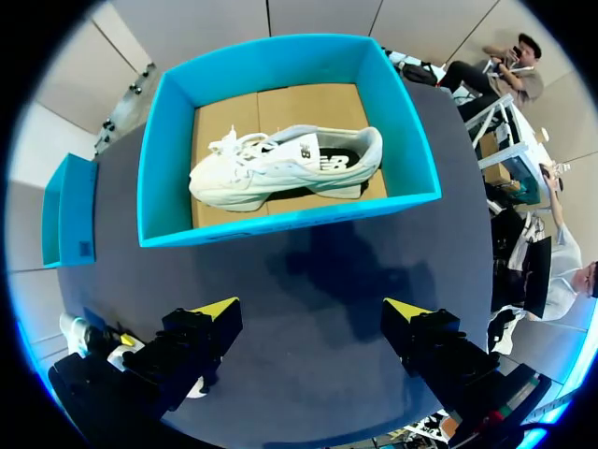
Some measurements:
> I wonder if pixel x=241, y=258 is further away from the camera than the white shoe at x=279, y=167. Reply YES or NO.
YES
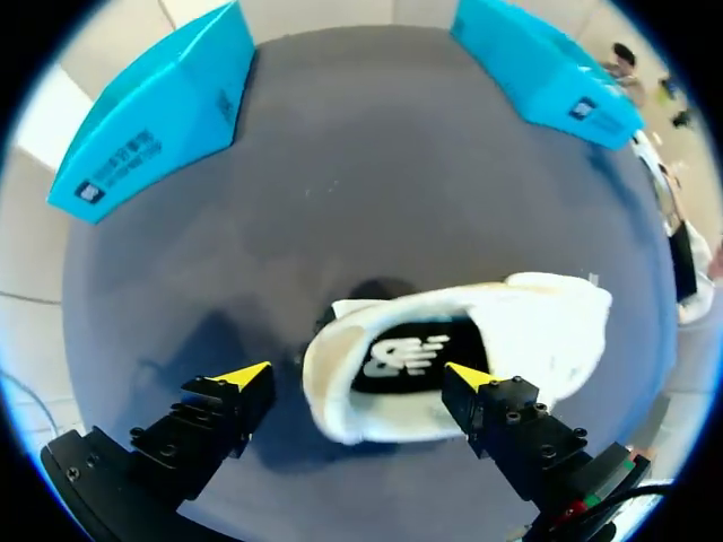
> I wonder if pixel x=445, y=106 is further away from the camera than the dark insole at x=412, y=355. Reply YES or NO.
YES
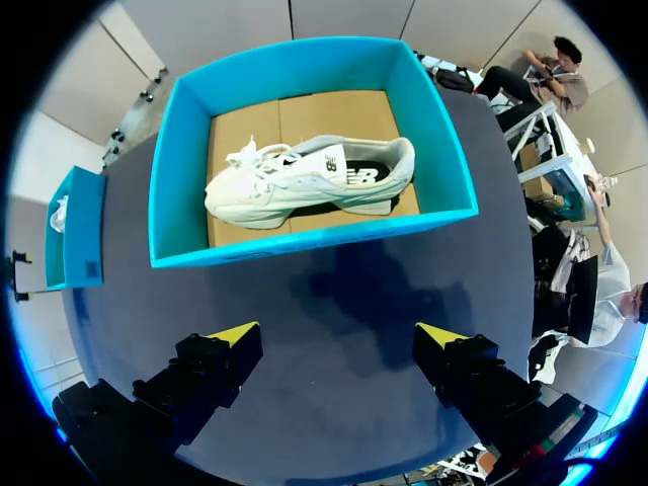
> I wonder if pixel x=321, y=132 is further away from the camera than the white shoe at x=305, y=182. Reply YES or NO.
YES
